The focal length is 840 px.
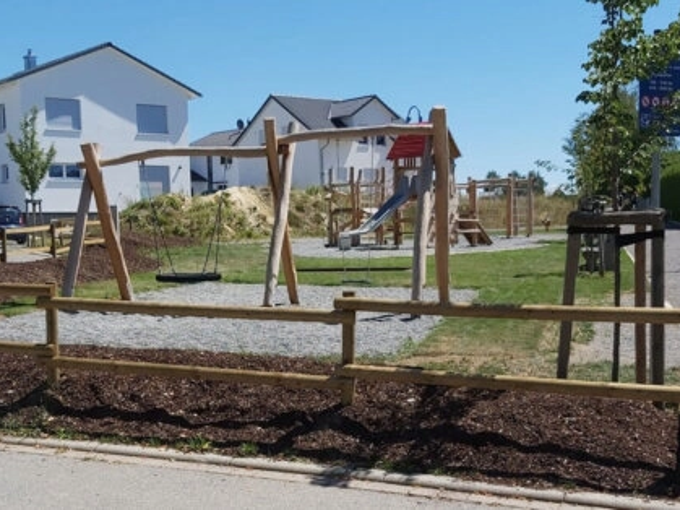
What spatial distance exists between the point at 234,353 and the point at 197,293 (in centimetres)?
701

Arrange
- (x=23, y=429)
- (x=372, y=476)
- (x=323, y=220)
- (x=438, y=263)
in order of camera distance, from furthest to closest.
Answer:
1. (x=323, y=220)
2. (x=438, y=263)
3. (x=23, y=429)
4. (x=372, y=476)

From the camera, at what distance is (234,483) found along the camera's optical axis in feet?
17.3

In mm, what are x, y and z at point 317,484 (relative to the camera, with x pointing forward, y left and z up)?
(5234, 142, -1424)

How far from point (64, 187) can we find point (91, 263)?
2460cm

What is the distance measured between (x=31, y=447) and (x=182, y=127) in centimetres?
4138

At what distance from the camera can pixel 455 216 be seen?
27.0m

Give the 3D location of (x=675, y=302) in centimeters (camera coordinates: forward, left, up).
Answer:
(1278, -498, -71)

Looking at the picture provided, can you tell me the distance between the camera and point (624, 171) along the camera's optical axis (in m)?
6.88

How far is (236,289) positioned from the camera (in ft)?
50.9

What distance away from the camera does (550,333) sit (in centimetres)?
993

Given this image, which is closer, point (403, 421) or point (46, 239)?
point (403, 421)

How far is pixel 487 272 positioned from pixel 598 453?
1283cm

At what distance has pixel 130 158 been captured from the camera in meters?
11.3

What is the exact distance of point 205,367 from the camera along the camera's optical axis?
6.66m

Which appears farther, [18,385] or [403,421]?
[18,385]

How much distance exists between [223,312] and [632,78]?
3.63 meters

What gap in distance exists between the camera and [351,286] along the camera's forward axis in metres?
15.6

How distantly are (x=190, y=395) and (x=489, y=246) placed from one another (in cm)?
2299

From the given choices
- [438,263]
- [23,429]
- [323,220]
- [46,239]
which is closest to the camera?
[23,429]

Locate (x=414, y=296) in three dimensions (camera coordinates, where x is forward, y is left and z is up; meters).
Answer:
(10.06, -0.88, -0.49)

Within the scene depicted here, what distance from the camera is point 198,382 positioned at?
22.6 feet

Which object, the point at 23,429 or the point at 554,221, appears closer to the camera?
the point at 23,429
